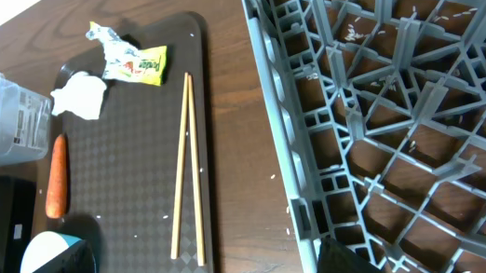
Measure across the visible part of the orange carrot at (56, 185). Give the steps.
Physical size ~ 13.0 cm
Edge pixels: (56, 139), (56, 218)
Apparent size = 218 - 139 = 79 px
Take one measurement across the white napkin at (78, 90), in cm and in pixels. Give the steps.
Physical size ~ 7.0 cm
Edge pixels: (75, 114), (81, 71)
Apparent size = sqrt((81 - 75)**2 + (114 - 71)**2) = 43 px
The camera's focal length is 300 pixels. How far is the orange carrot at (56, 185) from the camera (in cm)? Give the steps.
Distance = focal length * physical size / apparent size = 300 * 13.0 / 79 = 49.4 cm
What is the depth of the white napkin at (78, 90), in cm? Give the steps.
Distance = focal length * physical size / apparent size = 300 * 7.0 / 43 = 48.8 cm
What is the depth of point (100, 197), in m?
0.449
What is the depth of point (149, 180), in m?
0.410
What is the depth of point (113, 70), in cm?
46.7
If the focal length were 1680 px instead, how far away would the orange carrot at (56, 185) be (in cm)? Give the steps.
Distance = focal length * physical size / apparent size = 1680 * 13.0 / 79 = 276.5 cm
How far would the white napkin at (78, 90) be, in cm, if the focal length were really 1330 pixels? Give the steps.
Distance = focal length * physical size / apparent size = 1330 * 7.0 / 43 = 216.5 cm
